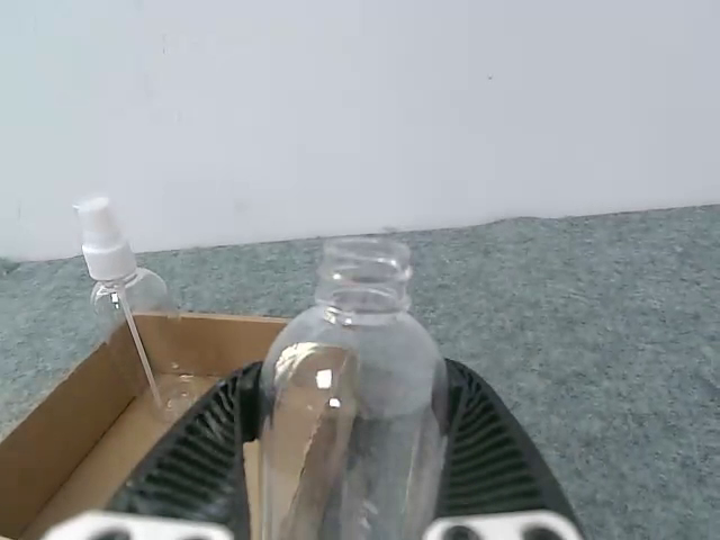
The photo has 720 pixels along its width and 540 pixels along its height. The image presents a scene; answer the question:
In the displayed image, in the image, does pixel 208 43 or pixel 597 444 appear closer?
pixel 597 444

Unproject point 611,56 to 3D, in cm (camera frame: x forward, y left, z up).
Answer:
(46.9, -22.2, 19.7)

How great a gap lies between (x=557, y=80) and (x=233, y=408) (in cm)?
47.6

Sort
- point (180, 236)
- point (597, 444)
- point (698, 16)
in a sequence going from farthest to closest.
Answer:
1. point (180, 236)
2. point (698, 16)
3. point (597, 444)

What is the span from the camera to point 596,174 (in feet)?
1.768

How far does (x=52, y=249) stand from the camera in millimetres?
603

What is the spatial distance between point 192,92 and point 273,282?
20.3cm

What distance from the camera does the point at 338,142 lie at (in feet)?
1.709

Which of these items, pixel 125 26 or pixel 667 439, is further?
pixel 125 26

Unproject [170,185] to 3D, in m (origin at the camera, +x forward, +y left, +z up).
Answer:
(0.552, 0.217, 0.093)

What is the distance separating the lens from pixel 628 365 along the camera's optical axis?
15.32 inches

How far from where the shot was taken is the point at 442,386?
11.9 cm

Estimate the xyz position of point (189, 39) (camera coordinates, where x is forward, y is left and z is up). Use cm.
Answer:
(46.5, 16.5, 21.1)

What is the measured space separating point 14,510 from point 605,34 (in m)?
0.573

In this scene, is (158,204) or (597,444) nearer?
(597,444)

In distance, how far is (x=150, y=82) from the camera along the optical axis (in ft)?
1.602

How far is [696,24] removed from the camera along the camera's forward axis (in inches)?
17.72

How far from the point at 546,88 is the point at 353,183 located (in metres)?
0.212

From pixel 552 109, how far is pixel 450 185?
12.3 cm

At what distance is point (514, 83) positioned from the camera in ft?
1.591

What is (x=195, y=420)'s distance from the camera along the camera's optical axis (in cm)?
10.1

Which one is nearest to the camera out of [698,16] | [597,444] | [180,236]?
[597,444]

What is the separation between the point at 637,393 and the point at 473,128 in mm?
287
